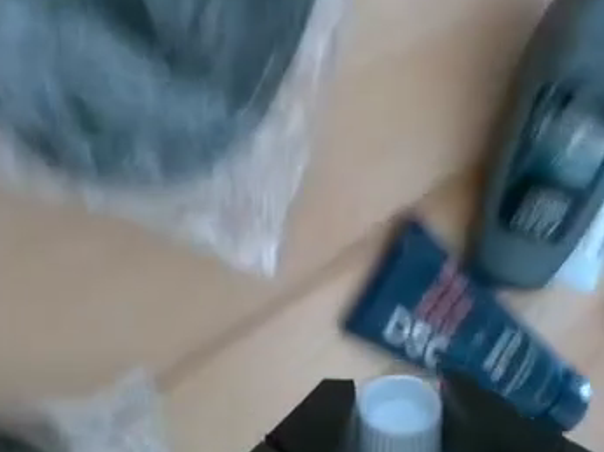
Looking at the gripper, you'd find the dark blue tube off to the right in this shot.
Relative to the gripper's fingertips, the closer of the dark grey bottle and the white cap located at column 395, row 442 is the white cap.
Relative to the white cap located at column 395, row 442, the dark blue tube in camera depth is farther.
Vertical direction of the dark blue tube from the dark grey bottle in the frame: down
